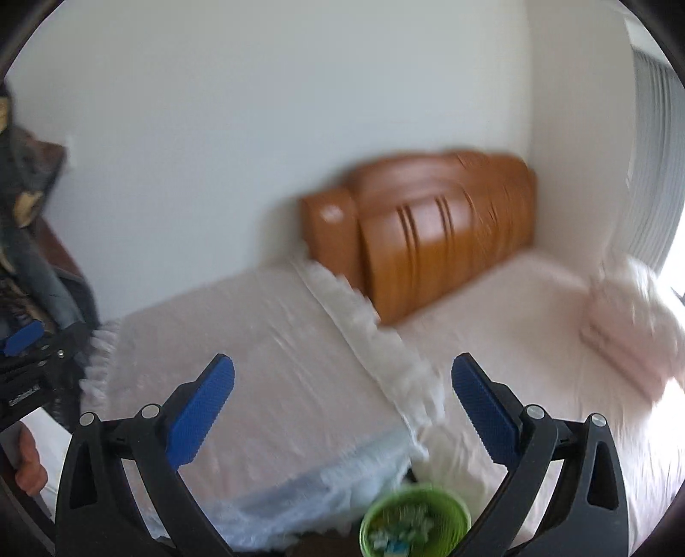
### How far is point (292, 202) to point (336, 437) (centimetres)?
roughly 61.7 cm

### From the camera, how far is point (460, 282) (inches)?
roughly 42.4 in

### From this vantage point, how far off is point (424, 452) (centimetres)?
roughly 42.4 cm

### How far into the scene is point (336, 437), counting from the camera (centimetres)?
roughly 36.0 cm

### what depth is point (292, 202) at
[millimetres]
roughly 733 mm

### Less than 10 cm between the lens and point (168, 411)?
yes

